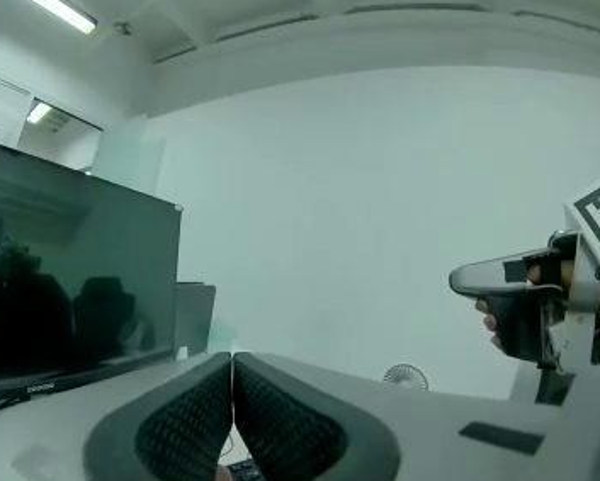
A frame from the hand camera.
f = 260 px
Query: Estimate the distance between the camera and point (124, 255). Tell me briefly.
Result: About 1.3 ft from the camera.
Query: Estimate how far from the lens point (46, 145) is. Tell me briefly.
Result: Estimated at 9.8 ft.
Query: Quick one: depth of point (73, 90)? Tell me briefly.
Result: 5.6 ft, roughly.
